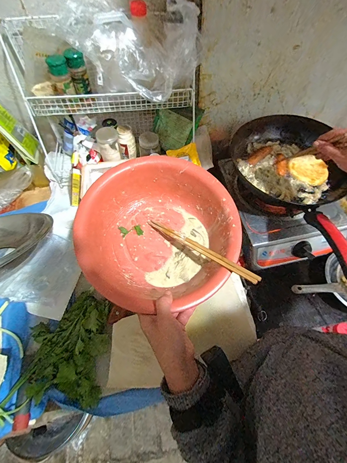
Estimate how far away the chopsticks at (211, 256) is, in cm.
40.6
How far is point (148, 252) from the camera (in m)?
0.360
